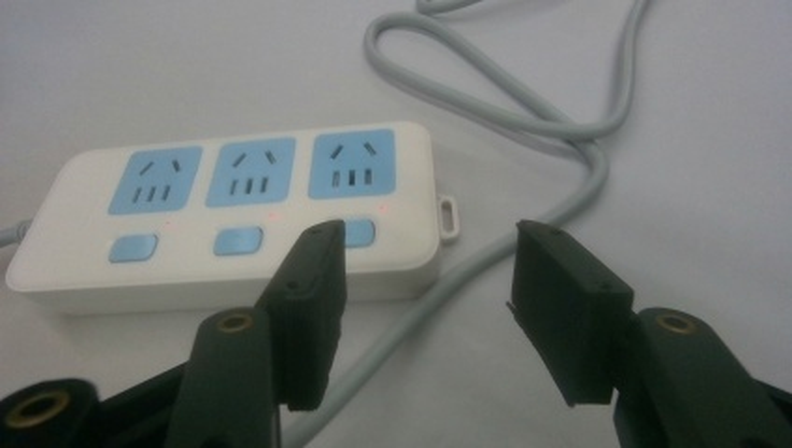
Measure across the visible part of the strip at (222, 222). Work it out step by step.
True size ≈ 17.7 cm
Opposite edges: (25, 238), (456, 205)
Size in the image = √((456 - 25)² + (238 - 205)²) = 432 px
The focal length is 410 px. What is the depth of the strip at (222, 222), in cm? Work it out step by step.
Depth = focal length · true size / size in the image = 410 · 17.7 / 432 = 16.8 cm
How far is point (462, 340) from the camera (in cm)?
15.3
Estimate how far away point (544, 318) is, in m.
0.08
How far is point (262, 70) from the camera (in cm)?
24.9
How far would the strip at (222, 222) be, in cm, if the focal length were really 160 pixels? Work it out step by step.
Depth = focal length · true size / size in the image = 160 · 17.7 / 432 = 6.6 cm
